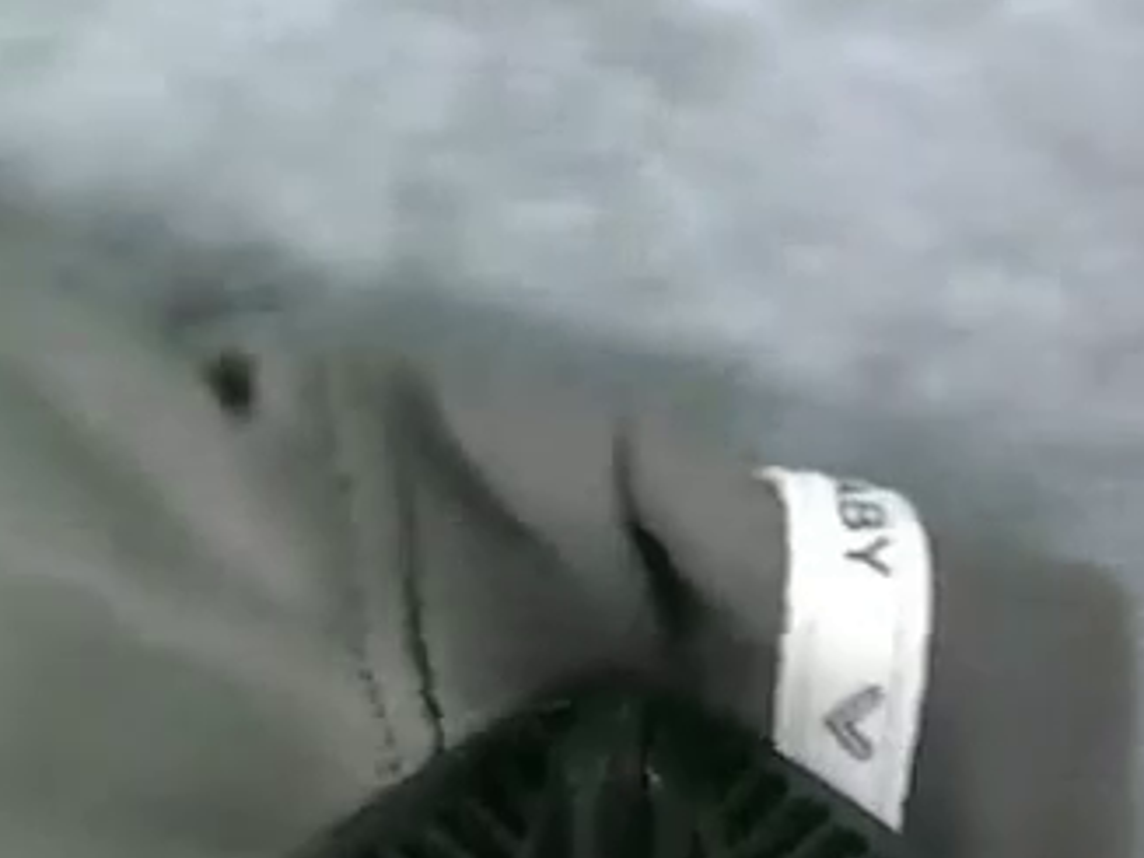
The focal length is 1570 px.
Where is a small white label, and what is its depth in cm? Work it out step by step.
Location: (844, 625)
Opposite edges: (779, 649), (929, 645)
Apparent size = sqrt((929 - 779)^2 + (649 - 645)^2) = 150 px
Real size: about 1.1 cm
Depth = focal length * real size / apparent size = 1570 * 1.1 / 150 = 11.5 cm
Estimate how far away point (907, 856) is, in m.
0.106
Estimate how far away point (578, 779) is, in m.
0.119
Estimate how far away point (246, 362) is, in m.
0.112
